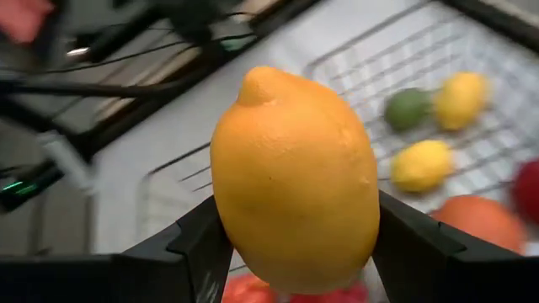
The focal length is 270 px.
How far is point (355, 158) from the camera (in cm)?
7.2
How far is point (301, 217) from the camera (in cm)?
7.1
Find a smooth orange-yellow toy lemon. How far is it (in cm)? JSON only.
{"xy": [293, 176], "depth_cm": 6.8}
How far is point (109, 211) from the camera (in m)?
0.523
